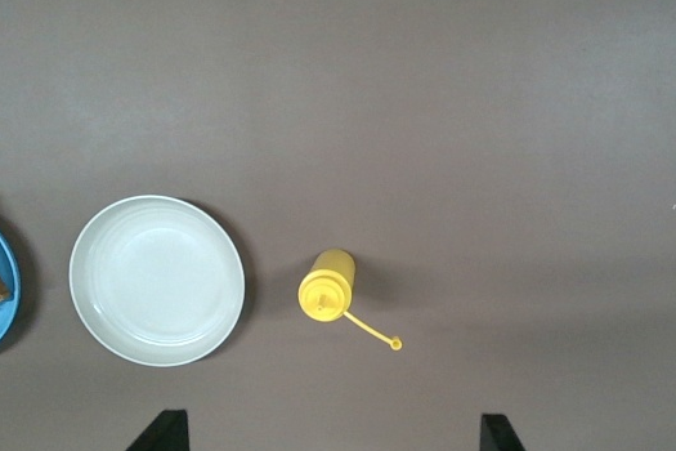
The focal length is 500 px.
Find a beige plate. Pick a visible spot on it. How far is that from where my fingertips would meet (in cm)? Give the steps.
Where the fingertips would meet: at (338, 424), depth ≈ 16.4 cm
Beige plate: at (157, 281), depth ≈ 58.3 cm
Ahead = object depth − fingertip depth = 58.3 − 16.4 = 41.9 cm
Right of the fingertips ≈ -24.0 cm
Down from the fingertips ≈ -1.4 cm
Distance = √(ahead² + right² + down²) = √(41.9² + (-24.0)² + (-1.4)²) = 48.3 cm
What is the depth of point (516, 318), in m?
0.593
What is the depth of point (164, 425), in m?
0.135
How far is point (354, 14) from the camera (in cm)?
54.3
